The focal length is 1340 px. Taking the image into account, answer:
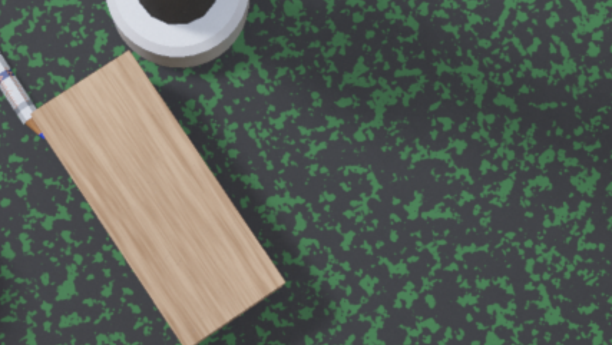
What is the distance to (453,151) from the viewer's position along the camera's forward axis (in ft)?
2.23

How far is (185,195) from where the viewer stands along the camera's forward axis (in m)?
0.61

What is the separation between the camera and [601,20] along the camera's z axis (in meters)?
0.69

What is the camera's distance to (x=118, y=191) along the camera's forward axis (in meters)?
0.61

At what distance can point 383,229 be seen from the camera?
0.68m

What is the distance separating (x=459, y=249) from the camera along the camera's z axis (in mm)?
675

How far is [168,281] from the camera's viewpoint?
60.5cm
